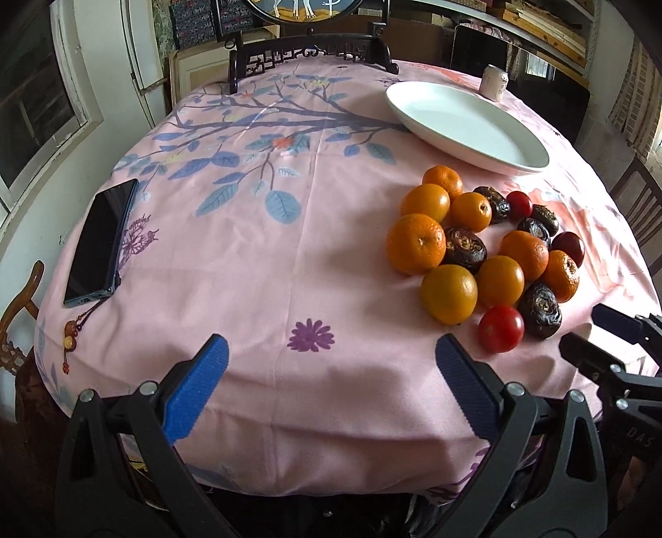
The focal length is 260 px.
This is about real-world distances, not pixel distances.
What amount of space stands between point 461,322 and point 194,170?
295 millimetres

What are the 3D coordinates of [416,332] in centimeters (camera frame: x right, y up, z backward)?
(5.3, -4.3, -14.7)

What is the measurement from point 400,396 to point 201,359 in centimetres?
9.3

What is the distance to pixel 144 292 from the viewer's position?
0.523 ft

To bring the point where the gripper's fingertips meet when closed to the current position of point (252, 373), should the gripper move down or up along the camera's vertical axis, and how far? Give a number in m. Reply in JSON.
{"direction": "down", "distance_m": 0.027}

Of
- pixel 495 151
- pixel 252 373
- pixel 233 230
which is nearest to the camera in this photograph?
pixel 252 373

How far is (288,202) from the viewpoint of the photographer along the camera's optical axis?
20.9 centimetres

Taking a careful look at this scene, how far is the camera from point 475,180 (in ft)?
0.779

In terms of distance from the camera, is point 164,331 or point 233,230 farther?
point 233,230

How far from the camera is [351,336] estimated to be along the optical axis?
5.76 inches

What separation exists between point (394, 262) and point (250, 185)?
0.492 ft

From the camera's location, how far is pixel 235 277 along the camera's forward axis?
168 mm

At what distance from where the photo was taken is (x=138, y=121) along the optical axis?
917 millimetres

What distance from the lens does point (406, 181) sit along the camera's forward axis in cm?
22.9

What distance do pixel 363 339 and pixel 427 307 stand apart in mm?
43

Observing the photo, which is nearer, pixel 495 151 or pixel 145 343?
pixel 145 343

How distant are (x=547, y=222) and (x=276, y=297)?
0.841 ft

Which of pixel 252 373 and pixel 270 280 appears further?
pixel 270 280

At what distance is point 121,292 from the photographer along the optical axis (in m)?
0.159

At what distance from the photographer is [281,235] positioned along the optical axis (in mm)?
189

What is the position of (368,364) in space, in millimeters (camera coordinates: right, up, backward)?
(21, -57, -134)

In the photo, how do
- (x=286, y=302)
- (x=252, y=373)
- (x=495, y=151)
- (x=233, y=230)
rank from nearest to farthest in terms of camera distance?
(x=252, y=373), (x=286, y=302), (x=233, y=230), (x=495, y=151)

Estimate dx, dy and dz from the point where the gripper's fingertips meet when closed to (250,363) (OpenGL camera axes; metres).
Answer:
(-0.046, -0.022, -0.001)

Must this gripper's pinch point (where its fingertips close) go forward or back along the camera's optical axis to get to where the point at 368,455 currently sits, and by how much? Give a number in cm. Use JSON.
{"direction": "back", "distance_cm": 3.0}

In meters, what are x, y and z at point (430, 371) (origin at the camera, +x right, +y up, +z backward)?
(0.053, -0.058, -0.120)

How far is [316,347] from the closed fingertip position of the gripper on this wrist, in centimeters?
1.9

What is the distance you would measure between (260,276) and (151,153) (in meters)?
0.288
